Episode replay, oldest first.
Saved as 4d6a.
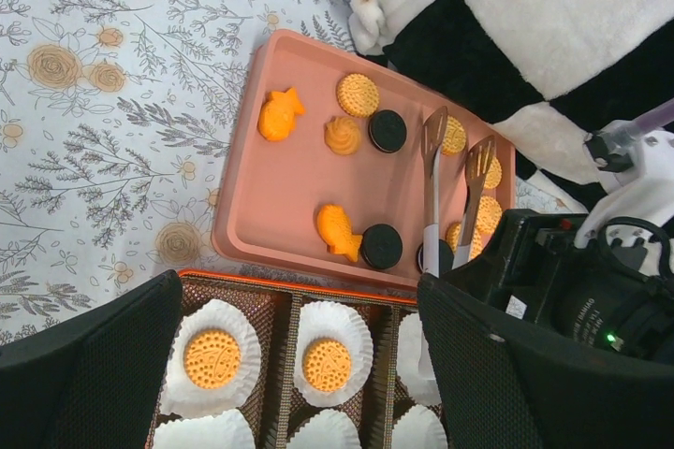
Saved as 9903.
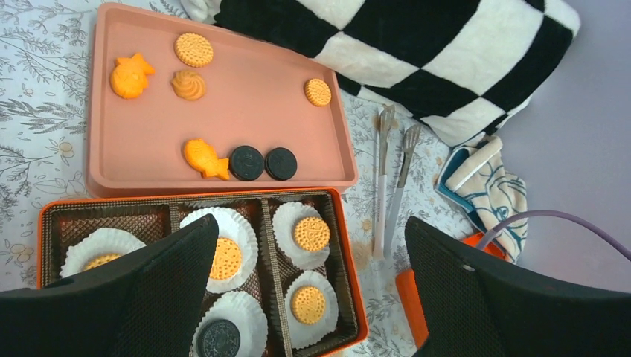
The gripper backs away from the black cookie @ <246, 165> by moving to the right.
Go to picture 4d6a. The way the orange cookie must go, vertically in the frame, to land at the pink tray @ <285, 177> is up.
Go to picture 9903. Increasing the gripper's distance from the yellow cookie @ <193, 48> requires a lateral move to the right.
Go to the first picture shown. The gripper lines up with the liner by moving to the right.
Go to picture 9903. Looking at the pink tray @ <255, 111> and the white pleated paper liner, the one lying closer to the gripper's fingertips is the white pleated paper liner.
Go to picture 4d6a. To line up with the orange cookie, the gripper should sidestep right.
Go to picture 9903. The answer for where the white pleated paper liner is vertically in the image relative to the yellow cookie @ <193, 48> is down.
